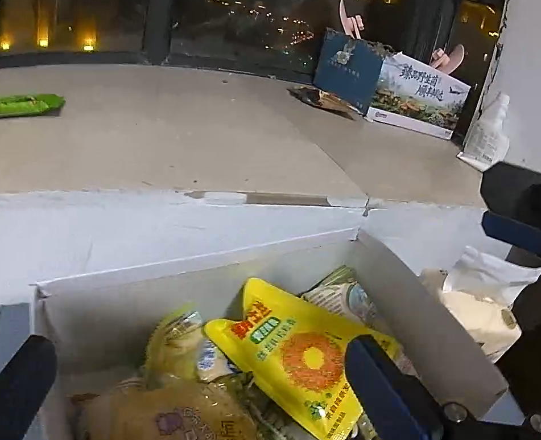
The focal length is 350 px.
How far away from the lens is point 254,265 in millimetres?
268

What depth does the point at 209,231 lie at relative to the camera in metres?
0.307

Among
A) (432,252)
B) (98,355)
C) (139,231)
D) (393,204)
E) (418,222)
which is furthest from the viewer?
(432,252)

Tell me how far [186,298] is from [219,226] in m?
0.082

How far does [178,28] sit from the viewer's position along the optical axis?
674 millimetres

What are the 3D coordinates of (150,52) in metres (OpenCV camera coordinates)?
(-0.245, -0.370, 0.667)

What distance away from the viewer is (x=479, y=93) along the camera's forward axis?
731 mm

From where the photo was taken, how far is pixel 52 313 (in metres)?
0.189

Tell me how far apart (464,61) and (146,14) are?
0.809 m

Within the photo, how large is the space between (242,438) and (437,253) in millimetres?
409

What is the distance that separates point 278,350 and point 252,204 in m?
0.133

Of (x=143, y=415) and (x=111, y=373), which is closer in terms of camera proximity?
(x=143, y=415)

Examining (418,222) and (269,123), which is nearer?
(418,222)

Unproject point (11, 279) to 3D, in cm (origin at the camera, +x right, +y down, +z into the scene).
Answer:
(-23.6, 5.4, 25.4)

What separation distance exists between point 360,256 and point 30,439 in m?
0.333

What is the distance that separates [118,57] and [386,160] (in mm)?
578

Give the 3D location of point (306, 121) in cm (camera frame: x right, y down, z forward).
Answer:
(6.2, -15.6, 54.6)

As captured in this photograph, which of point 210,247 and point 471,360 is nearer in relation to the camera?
point 471,360

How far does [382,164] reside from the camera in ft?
1.550

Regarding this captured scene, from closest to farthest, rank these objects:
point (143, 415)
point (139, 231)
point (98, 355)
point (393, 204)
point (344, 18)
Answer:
point (143, 415)
point (98, 355)
point (139, 231)
point (393, 204)
point (344, 18)

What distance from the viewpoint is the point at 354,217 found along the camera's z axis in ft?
1.209

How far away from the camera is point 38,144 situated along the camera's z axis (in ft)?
0.957

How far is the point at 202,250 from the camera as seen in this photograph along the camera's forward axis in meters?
0.315
